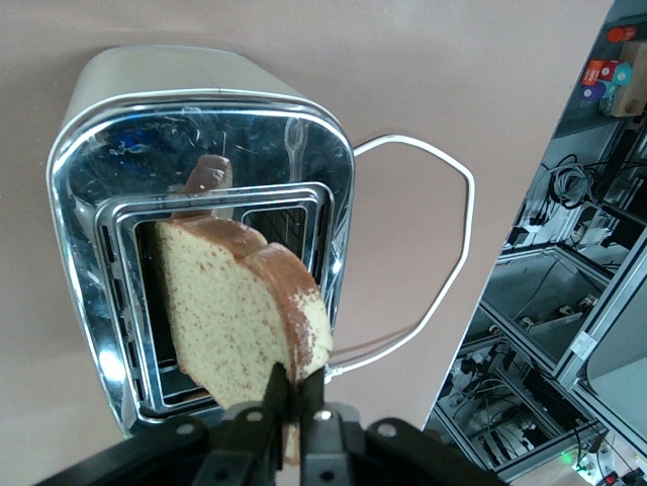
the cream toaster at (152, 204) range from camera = 181 mm.
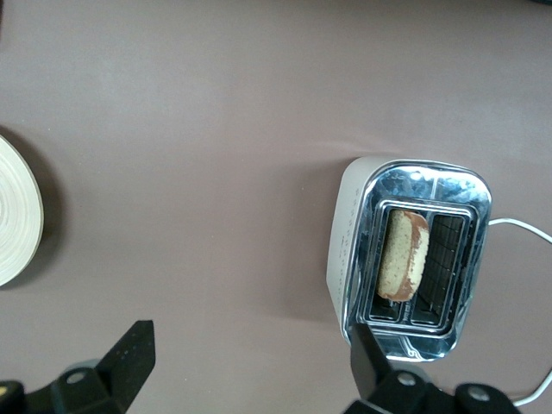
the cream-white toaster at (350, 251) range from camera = 400 mm.
